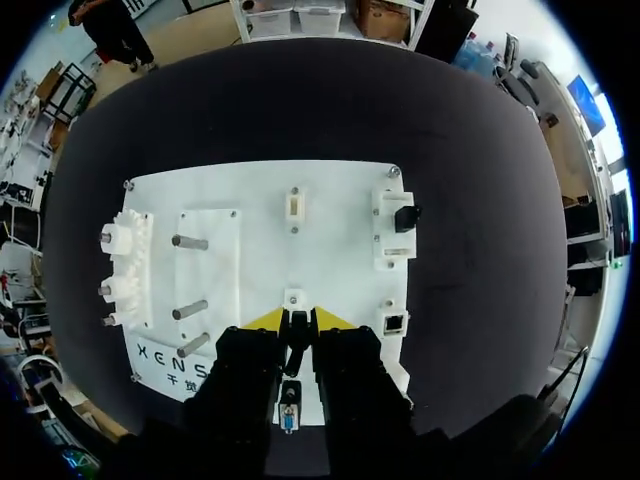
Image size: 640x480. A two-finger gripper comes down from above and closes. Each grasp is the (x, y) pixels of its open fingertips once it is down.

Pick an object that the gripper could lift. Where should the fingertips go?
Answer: [[275, 207], [319, 208]]

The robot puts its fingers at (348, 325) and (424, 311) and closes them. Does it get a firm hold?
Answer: Yes

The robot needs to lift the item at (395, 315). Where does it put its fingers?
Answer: [[363, 324], [412, 318]]

